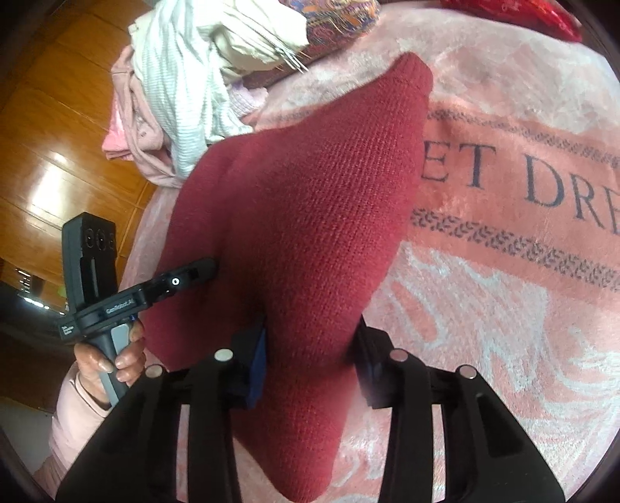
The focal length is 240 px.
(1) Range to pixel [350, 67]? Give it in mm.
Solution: 264
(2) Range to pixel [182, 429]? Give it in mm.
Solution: 217
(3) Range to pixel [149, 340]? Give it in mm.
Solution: 200
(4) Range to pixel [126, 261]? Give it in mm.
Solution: 1317
